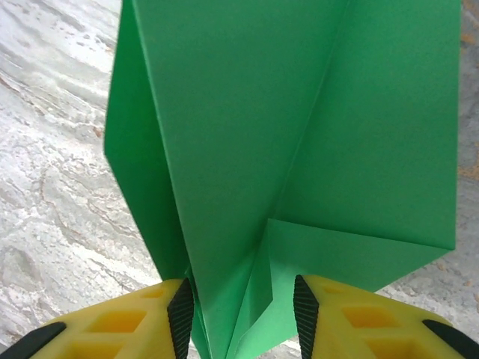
(1) How far does the hand need to go straight ahead to be even with the paper plane at pixel (284, 112)? I need it in mm. Just the number.
Solution: 11
(2) Tell me the horizontal and vertical moves to align the end effector with the paper plane at pixel (284, 112). I need it in mm. Just the number. Positive means right and down.
Solution: [11, -54]
